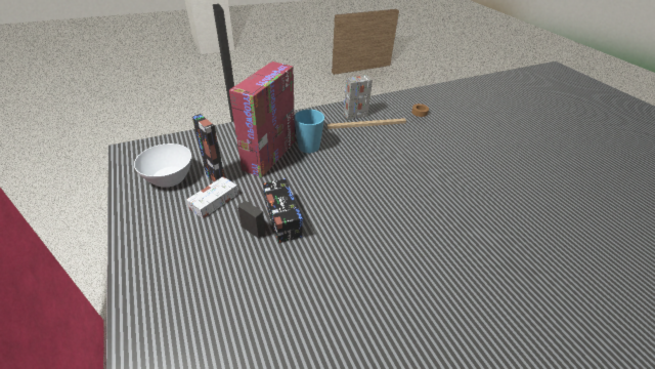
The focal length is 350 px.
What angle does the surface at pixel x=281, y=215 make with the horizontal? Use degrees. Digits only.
0
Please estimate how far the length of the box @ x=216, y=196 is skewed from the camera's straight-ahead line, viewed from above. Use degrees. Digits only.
35
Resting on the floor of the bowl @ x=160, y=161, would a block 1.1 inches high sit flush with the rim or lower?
yes
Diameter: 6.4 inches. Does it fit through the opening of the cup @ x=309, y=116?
no
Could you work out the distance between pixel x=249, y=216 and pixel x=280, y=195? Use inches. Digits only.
3.4
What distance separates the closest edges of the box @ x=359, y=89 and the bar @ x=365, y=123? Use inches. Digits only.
1.2
